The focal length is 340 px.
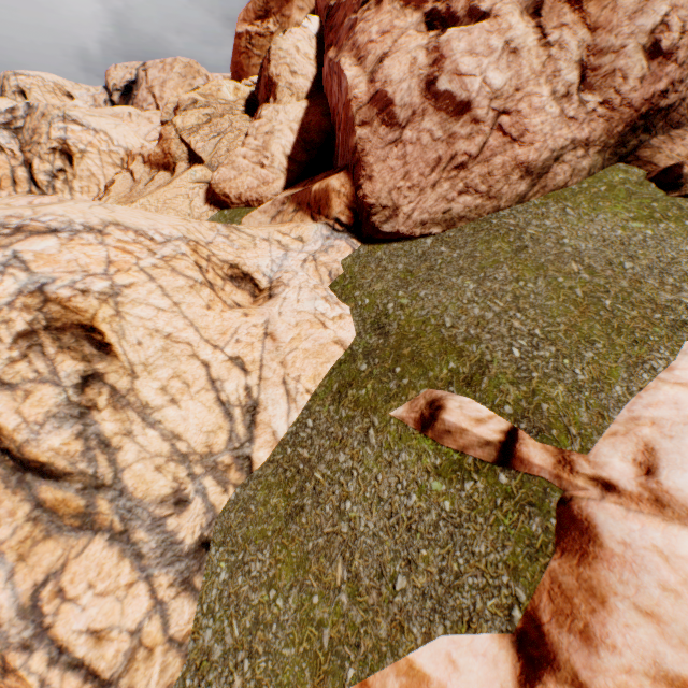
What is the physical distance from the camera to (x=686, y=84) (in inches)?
164

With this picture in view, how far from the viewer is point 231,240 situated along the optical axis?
451 centimetres

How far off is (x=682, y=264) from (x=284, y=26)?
36.7 feet

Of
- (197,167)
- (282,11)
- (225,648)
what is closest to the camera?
(225,648)

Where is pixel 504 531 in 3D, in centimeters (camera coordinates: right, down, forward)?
(117, 136, 250)

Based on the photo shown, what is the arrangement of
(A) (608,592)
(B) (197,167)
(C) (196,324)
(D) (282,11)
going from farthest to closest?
(D) (282,11) > (B) (197,167) > (C) (196,324) > (A) (608,592)

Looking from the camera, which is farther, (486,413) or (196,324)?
(196,324)

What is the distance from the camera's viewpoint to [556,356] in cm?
306

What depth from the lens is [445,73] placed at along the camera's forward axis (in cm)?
442

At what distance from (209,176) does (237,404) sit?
5613 millimetres

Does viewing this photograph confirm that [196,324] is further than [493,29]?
No

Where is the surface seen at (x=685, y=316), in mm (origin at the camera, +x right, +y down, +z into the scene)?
(3000, -241, 3023)

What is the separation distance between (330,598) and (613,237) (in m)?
4.49

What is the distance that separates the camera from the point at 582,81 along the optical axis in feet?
14.0

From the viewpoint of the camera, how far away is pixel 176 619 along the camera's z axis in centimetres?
270

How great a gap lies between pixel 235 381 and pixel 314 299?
4.65 ft

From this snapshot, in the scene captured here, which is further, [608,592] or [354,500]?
[354,500]

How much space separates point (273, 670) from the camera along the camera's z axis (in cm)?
248

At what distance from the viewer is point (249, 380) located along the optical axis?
3619mm

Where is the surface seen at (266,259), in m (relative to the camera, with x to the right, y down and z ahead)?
(-1.02, -1.11, 4.52)

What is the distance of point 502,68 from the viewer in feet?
14.2

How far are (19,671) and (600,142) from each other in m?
7.35

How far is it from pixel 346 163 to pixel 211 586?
5616 millimetres
